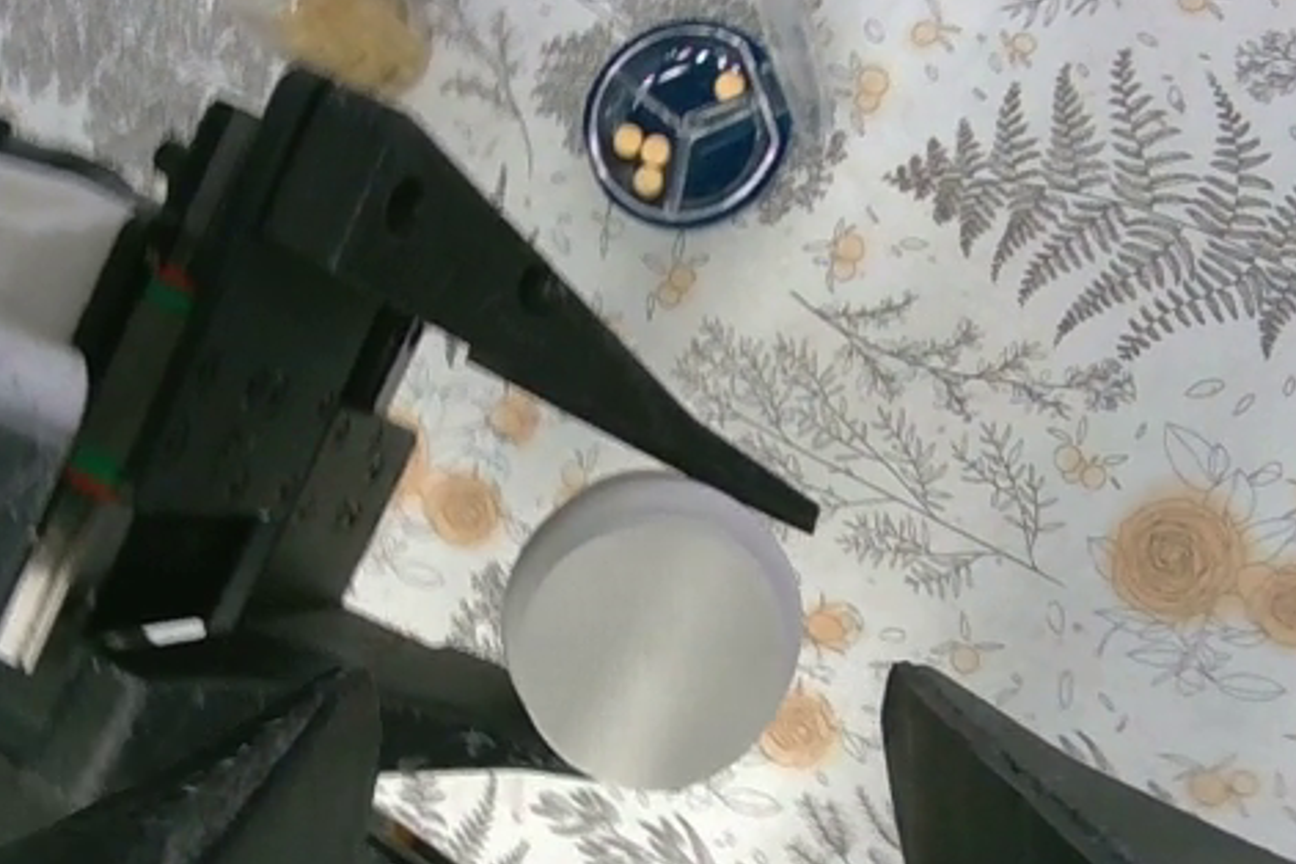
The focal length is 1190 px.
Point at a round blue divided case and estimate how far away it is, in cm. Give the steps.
Position in the image: (692, 89)
Edges: (658, 27), (716, 220)
Apparent span = sqrt((716 - 658)^2 + (220 - 27)^2) = 202 px
True span ≈ 7.2 cm
Distance from the camera = focal length * true span / apparent span = 1190 * 7.2 / 202 = 42.4 cm
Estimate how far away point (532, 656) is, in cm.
17.2
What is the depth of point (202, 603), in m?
0.20
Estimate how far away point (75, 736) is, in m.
0.15
